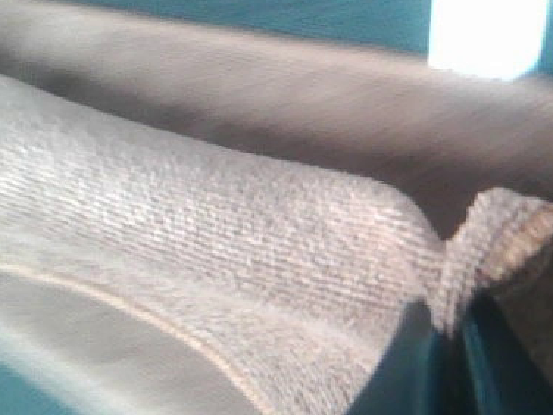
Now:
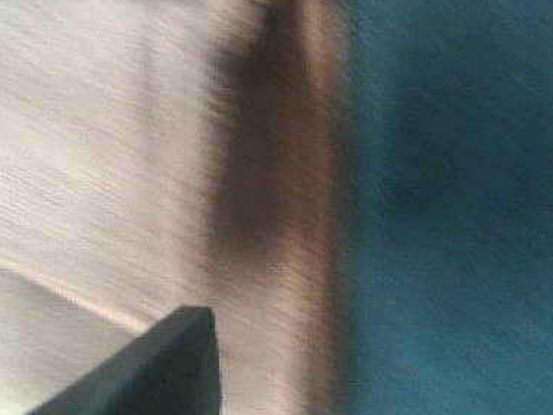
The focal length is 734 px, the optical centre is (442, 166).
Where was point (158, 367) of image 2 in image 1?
on the gripper
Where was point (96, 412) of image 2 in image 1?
on the gripper
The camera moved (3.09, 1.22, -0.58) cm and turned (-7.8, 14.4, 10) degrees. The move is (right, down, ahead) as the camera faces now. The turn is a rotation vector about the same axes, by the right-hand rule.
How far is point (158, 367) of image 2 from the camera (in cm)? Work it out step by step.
Match in image 1: it moves with the camera, so can't triangulate
Estimated depth ~ 9.5 cm
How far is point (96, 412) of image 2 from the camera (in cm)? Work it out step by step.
Match in image 1: it moves with the camera, so can't triangulate
Estimated depth ~ 8.2 cm
